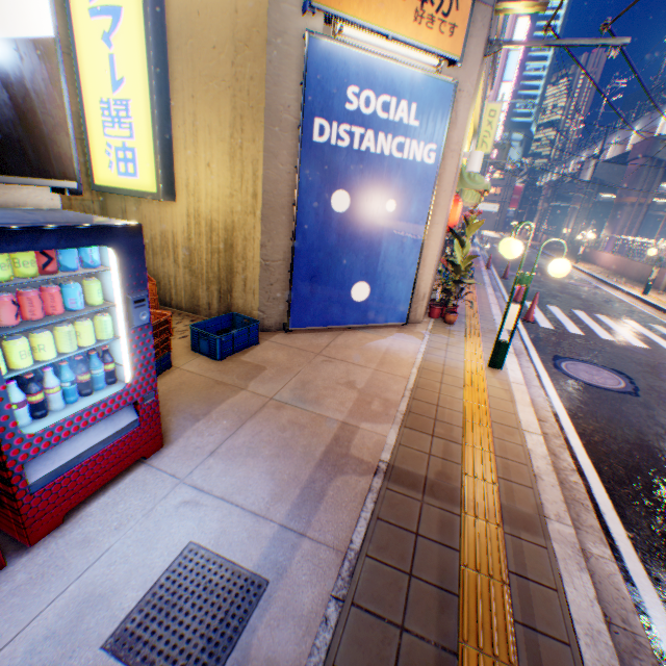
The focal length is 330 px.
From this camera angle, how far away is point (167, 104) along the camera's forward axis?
5246 mm

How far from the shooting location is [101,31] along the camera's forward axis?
198 inches

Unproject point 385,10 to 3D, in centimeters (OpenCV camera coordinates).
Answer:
(75, -462, 478)

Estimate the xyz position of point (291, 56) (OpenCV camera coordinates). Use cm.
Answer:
(-58, -391, 471)

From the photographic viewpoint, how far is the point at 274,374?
4773 mm

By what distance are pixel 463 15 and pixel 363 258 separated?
13.2 ft

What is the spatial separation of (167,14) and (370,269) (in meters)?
4.91

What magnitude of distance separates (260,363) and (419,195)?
165 inches

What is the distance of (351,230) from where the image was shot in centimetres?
586

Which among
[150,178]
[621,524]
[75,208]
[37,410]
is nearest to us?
[37,410]

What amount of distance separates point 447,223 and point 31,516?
901 cm

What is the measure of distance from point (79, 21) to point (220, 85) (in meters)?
2.46

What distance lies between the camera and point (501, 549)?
103 inches

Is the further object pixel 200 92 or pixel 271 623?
pixel 200 92

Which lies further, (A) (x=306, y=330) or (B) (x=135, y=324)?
(A) (x=306, y=330)

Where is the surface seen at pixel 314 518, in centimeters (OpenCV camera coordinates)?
(-15, 151, 270)

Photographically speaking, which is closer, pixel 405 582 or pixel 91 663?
pixel 91 663

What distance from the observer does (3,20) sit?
2025mm

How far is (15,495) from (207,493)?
1.23 metres

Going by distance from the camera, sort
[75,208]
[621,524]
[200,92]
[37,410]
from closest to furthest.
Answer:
[37,410]
[621,524]
[200,92]
[75,208]

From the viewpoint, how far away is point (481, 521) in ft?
9.34

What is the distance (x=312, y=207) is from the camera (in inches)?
214

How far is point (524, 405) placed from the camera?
15.6ft
